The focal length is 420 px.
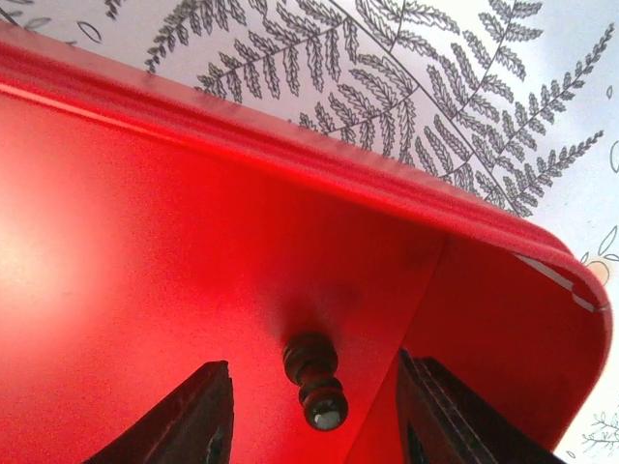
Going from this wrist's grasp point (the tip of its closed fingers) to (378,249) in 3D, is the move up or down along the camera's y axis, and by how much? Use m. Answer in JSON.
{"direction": "up", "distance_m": 0.030}

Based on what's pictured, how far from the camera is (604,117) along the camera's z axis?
11.8 cm

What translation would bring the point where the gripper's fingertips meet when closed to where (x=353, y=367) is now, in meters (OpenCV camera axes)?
(0.010, 0.007, 0.033)

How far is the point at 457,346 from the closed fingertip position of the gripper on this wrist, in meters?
0.035

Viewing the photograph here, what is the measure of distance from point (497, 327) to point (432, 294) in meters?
0.030

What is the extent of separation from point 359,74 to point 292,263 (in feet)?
0.166

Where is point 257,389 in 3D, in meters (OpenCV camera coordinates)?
(-0.015, 0.047, 0.124)

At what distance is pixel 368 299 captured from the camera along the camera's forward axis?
120 millimetres

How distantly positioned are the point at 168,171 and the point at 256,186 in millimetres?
21

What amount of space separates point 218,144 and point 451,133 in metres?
0.085

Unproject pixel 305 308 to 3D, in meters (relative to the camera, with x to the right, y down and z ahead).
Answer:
(-0.001, 0.022, 0.117)

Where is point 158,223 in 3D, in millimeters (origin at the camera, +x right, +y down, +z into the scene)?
(-37, -2, 101)

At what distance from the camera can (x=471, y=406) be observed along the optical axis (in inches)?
2.65

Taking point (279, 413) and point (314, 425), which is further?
point (279, 413)

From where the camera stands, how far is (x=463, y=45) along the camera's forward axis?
103mm

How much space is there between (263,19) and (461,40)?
49 mm

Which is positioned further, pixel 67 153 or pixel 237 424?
pixel 237 424

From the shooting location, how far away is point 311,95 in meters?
0.100

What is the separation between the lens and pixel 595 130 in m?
0.118

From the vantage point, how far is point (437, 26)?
10.0cm

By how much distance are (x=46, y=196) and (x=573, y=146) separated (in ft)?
0.457

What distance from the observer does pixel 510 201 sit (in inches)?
4.76

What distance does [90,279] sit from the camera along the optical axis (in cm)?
10.3

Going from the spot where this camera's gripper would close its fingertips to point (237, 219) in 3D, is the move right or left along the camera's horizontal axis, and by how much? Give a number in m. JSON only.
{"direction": "left", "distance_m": 0.021}

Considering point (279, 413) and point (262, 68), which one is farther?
point (279, 413)
